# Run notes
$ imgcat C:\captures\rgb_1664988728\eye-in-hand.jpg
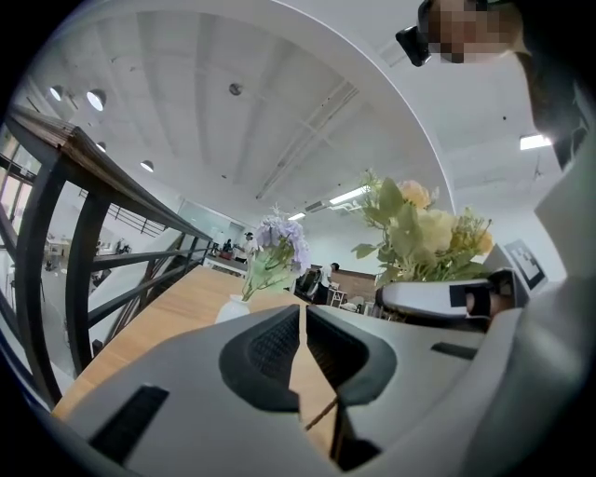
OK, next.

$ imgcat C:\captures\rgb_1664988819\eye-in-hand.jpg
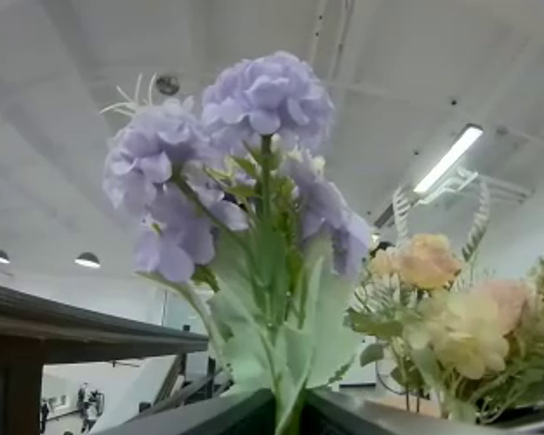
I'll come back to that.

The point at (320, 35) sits 2.11m from the camera.
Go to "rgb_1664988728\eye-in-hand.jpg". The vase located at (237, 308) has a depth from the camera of 0.21m.
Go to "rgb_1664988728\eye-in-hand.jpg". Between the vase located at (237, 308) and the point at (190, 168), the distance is 6.35m.
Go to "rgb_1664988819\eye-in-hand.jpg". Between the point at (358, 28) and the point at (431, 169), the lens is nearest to the point at (358, 28).
